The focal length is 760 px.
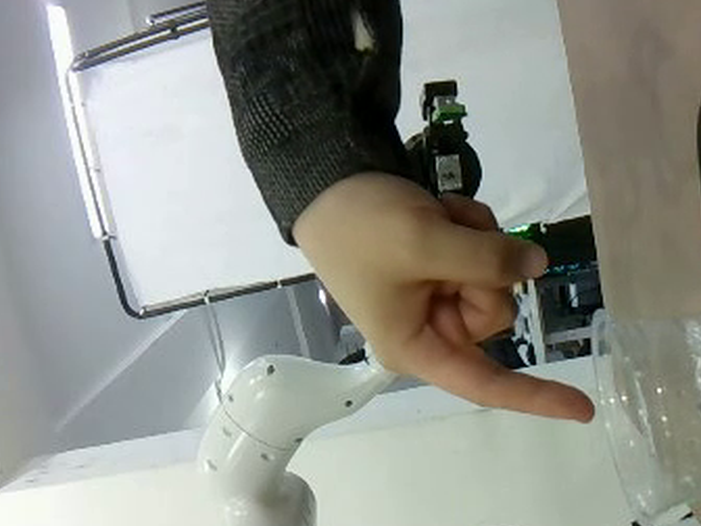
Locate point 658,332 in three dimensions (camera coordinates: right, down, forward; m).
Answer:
(0.116, 0.025, 0.265)

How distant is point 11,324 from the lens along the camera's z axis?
2.57 metres

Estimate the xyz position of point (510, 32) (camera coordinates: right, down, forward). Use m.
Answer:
(0.480, -0.738, 2.242)

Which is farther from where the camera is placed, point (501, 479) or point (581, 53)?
point (501, 479)

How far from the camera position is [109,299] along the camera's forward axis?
3.34 meters

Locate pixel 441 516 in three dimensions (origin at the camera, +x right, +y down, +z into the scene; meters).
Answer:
(0.230, 0.659, 1.851)

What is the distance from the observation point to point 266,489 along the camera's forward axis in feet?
2.78

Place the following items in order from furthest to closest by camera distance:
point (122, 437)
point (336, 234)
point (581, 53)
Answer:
point (122, 437), point (581, 53), point (336, 234)

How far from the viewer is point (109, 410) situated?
309.4cm

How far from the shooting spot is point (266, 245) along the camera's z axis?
8.026 feet

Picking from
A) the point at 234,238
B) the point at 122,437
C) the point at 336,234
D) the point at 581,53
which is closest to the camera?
the point at 336,234

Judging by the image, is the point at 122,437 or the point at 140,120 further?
the point at 122,437

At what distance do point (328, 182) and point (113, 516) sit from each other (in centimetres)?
200.5

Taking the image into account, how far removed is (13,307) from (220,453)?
2.09 meters

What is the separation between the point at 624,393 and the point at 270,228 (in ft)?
7.22

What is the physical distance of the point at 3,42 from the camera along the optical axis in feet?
9.34

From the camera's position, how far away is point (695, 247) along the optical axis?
0.57 metres

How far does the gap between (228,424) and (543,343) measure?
206.7 centimetres

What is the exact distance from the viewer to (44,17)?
10.469 feet

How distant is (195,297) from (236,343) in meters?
2.56

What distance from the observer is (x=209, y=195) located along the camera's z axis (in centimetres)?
245.4

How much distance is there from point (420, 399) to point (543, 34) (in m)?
1.20

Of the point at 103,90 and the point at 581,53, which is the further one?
the point at 103,90
